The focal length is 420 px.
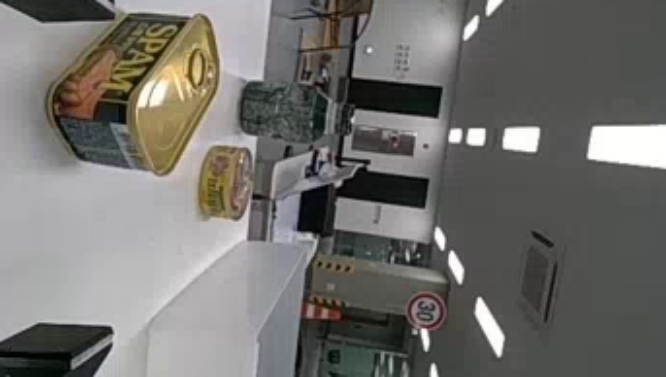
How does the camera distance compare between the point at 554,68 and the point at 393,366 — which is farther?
the point at 393,366

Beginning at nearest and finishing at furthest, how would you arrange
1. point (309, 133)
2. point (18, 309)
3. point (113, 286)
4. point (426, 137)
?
point (18, 309) → point (113, 286) → point (309, 133) → point (426, 137)

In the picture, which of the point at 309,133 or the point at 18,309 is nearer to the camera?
the point at 18,309

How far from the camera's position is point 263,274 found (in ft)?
1.471

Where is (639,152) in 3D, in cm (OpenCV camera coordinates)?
(202.1, -23.9, 282.0)

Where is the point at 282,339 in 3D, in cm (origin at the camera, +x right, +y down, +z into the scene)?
(-7.0, 20.7, 58.4)

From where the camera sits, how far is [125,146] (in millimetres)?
204

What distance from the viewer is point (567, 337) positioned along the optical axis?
3.518 m

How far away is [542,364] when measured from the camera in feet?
12.705

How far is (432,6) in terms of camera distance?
7895mm

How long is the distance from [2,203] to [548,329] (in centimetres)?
439.0

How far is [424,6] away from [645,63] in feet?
18.453

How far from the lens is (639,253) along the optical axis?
277.1 centimetres

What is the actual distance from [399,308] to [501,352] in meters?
3.194

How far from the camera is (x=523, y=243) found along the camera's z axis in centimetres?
462.2

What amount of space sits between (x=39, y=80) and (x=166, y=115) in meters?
0.059

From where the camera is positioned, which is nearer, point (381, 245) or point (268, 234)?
point (268, 234)

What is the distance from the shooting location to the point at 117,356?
29.3 centimetres

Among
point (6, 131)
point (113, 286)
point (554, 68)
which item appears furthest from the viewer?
point (554, 68)

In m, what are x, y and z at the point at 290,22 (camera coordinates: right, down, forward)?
(-0.403, -1.561, 3.870)

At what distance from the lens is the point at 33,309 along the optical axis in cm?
20.6

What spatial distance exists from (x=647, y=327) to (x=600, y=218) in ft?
2.886

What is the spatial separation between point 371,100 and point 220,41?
8264mm
